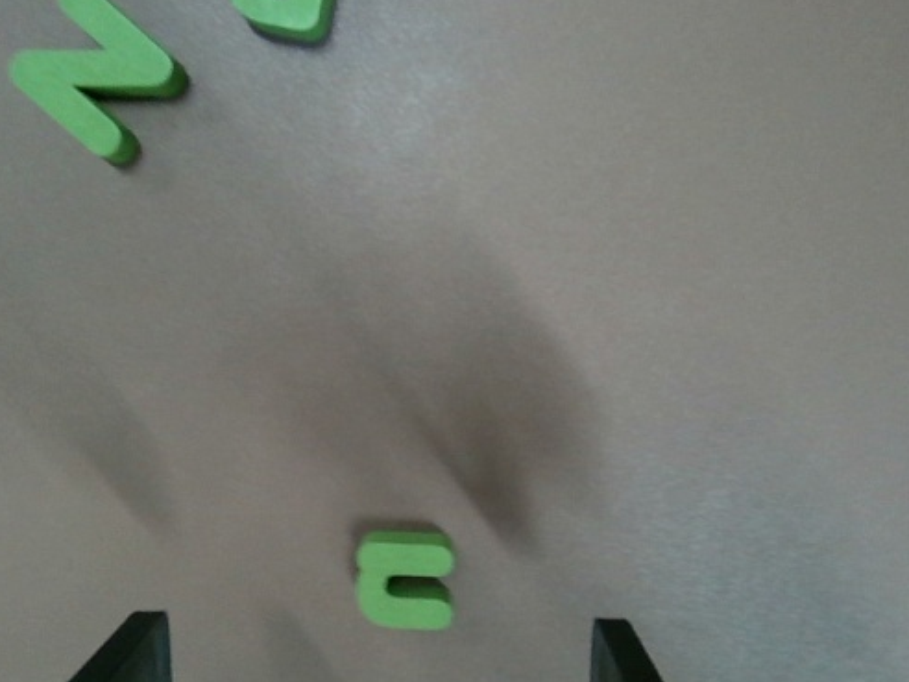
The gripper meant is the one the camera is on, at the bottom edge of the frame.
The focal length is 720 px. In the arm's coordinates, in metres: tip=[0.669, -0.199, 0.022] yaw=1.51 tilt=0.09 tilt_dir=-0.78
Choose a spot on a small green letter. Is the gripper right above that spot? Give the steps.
Small green letter: pixel (405, 577)
Where the gripper would land: (390, 614)
Offset right in the image ~ 0.004 m
Offset up in the image ~ 0.006 m
Image right, in the arm's axes = (cos(yaw), sin(yaw)) = (cos(1.51), sin(1.51)) = (0.061, 0.998)
Image up, in the arm's axes = (-sin(yaw), cos(yaw)) = (-0.998, 0.061)
Move = offset right * image right + offset up * image up = 0.004 * (0.061, 0.998) + 0.006 * (-0.998, 0.061) = (-0.006, 0.004) m
New position = tip + move = (0.669, -0.199) + (-0.006, 0.004) = (0.663, -0.195) m
Distance to move = sqrt((-0.006)**2 + 0.004**2) = 0.007 m
Lined up (within 0.02 m)? 0.007 < 0.02, so yes
